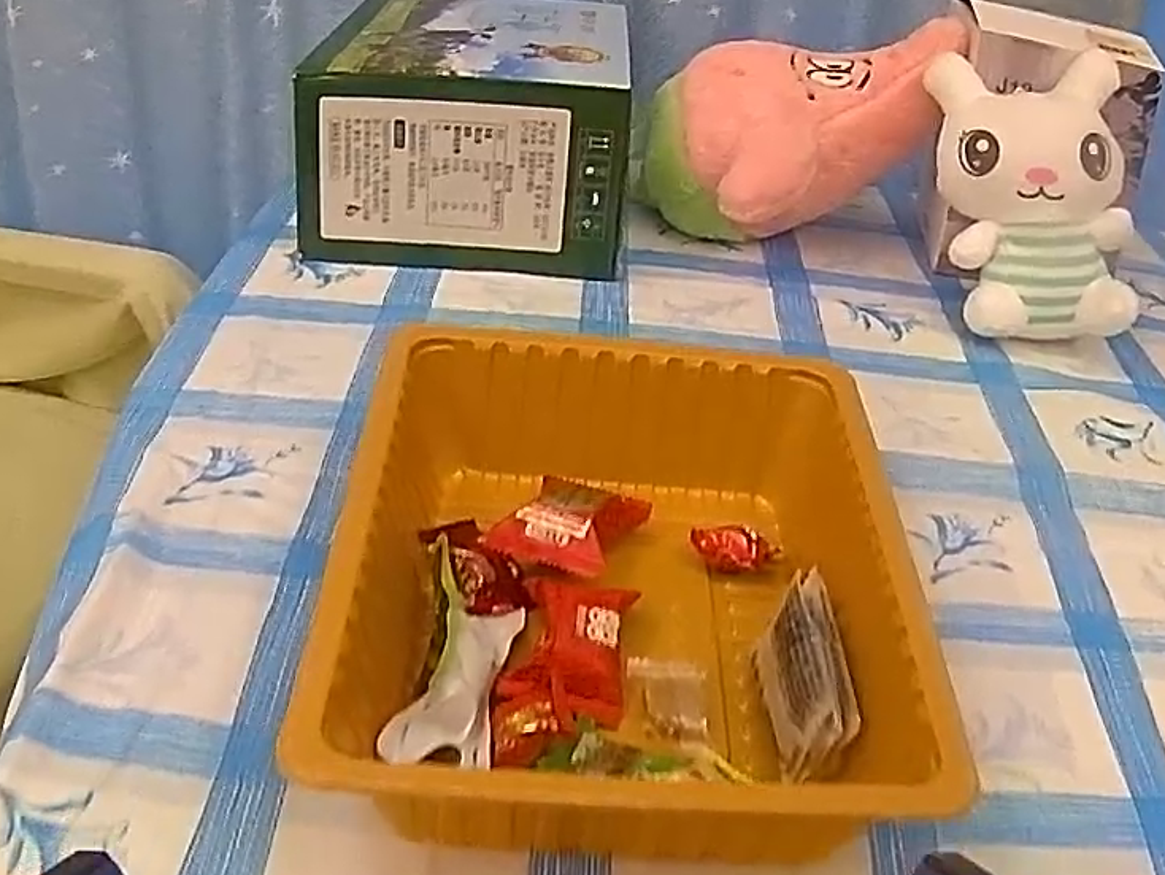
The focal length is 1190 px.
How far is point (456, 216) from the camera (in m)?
0.714
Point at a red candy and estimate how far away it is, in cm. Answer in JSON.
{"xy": [730, 550], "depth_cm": 50.9}
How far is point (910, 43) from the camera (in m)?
0.714
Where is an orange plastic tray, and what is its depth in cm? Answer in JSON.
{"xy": [757, 442], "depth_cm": 55.3}
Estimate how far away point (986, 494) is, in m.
0.578
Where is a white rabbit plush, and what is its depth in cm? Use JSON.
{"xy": [1030, 169], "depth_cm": 64.9}
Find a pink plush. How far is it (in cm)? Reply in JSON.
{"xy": [767, 134], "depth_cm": 72.1}
